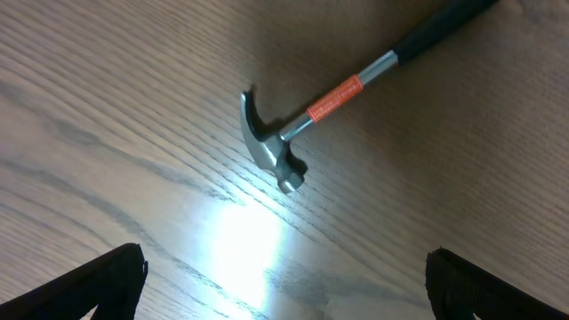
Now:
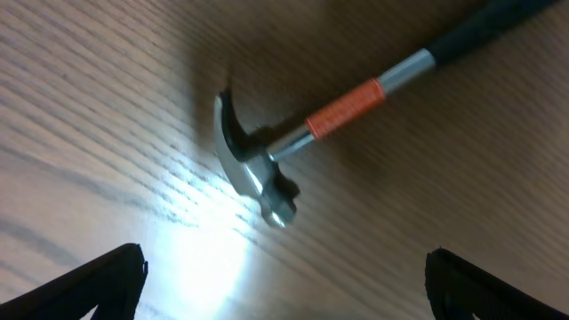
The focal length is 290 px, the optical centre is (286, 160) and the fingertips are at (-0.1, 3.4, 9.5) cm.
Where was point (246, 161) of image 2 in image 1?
[264, 140]
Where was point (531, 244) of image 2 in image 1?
[517, 210]
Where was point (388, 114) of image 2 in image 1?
[371, 102]
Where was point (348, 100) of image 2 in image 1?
[336, 92]
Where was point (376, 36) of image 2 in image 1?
[356, 46]
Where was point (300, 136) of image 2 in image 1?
[303, 121]
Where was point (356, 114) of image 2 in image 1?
[342, 100]
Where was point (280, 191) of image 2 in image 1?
[291, 165]
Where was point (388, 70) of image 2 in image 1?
[364, 68]
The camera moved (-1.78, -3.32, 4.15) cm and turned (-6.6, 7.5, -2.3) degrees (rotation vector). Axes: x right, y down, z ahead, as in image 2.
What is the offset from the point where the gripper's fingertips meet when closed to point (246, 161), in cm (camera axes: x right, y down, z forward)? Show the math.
Same point in image 1: (264, 140)
Lens distortion: small
With the camera's turn undone = (264, 140) rotated by (6.6, -7.5, 2.3) degrees = (226, 104)
Shift in y = 104 - 161 = -57 px
Pixels from centre = 104 - 160 = -56 px
Depth = (focal length × move down - pixels from centre × move ahead) / shift = (290 × (-3.32) - (-56) × 4.15) / (-57) = (-962.8 - (-232.4)) / (-57) = -730.4 / (-57) = 12.8 cm
Right of the camera = (x - centre x) × depth / focal length = (246 - 286) × 12.8 / 290 = -1.8 cm
Down from the camera = (y - centre y) × depth / focal length = (161 - 160) × 12.8 / 290 = 0.0 cm
From the fingertips = (right, down, depth) - fingertips = (-1.8, 0.0, 12.8) - (-0.1, 3.4, 9.5) = (-1.7, -3.4, 3.3) cm
Is that point where the fingertips would close? no
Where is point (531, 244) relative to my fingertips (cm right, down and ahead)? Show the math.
Same point in image 1: (517, 210)
Lens distortion: small
With the camera's turn undone = (517, 210) rotated by (6.6, -7.5, 2.3) degrees = (457, 181)
Shift in x = 457 - 531 = -74 px
Pixels from centre = 457 - 286 = 171 px
Depth = (focal length × move right - pixels from centre × move ahead) / shift = (290 × (-1.78) - 171 × 4.15) / (-74) = (-516.2 - 709.65) / (-74) = -1225.85 / (-74) = 16.6 cm
Right of the camera ≈ 14.2 cm
Down from the camera ≈ 4.8 cm
From the fingertips = (right, down, depth) - fingertips = (14.2, 4.8, 16.6) - (-0.1, 3.4, 9.5) = (14.3, 1.4, 7.1) cm
Is that point where the fingertips would close? no
